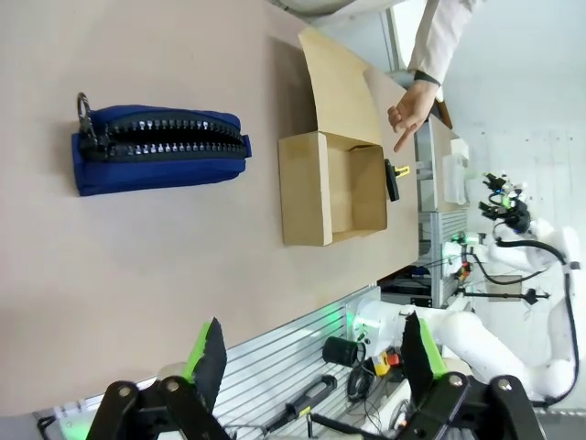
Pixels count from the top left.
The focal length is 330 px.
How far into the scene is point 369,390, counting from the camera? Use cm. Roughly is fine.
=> 108 cm
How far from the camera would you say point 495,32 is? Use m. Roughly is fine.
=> 1.98 m
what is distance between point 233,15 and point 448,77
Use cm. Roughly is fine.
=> 319 cm
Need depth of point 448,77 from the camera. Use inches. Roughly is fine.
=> 115 in
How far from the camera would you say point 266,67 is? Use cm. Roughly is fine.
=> 53 cm
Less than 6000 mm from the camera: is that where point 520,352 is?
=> yes
